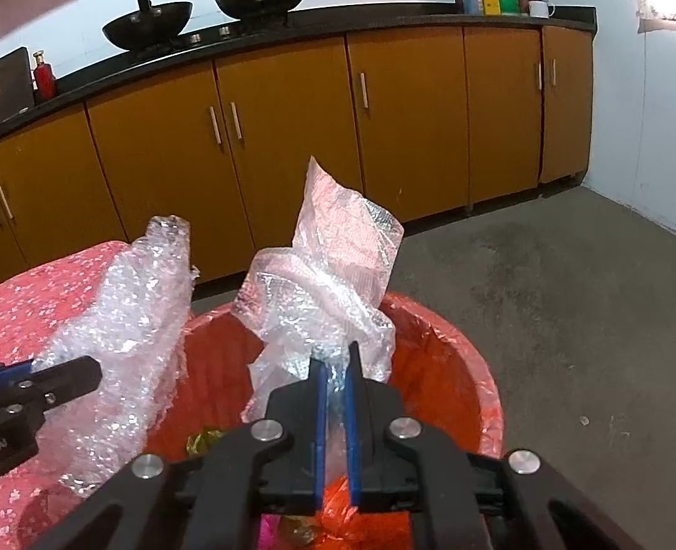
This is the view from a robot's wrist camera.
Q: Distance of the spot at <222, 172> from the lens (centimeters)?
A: 103.8 centimeters
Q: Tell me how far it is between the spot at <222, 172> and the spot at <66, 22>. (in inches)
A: 41.5 inches
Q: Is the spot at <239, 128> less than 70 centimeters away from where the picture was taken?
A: nope
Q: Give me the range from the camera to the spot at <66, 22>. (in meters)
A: 1.004 meters
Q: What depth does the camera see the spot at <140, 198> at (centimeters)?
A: 98.9 centimeters
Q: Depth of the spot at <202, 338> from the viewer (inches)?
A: 12.8 inches
